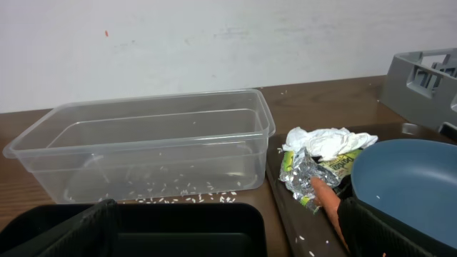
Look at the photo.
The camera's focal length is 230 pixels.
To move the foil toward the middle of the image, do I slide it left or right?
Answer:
Left.
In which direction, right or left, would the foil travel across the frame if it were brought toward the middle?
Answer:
Left.
